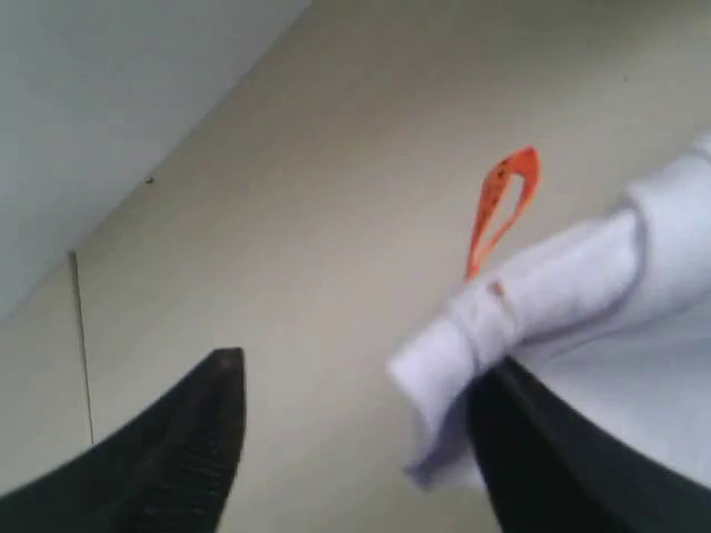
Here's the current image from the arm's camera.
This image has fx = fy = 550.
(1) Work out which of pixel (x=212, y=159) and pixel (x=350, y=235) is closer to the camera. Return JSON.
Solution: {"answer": "pixel (x=350, y=235)"}
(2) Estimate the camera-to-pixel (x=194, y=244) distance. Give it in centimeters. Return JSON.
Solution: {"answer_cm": 42.5}
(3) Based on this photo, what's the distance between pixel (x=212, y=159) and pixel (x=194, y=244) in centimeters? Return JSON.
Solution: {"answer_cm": 7.3}
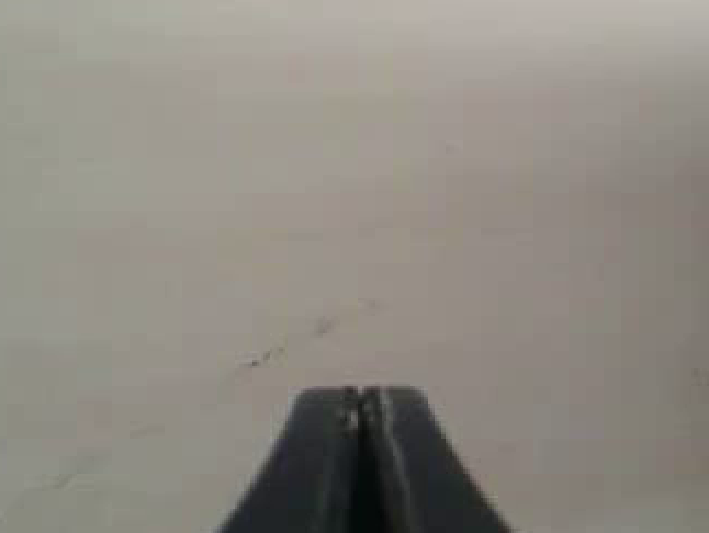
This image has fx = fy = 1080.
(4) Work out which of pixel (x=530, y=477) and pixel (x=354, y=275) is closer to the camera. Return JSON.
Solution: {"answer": "pixel (x=530, y=477)"}
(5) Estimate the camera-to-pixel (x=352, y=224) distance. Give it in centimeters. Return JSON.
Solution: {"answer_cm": 44.8}
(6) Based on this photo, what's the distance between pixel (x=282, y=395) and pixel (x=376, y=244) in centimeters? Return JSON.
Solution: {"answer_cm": 8.8}
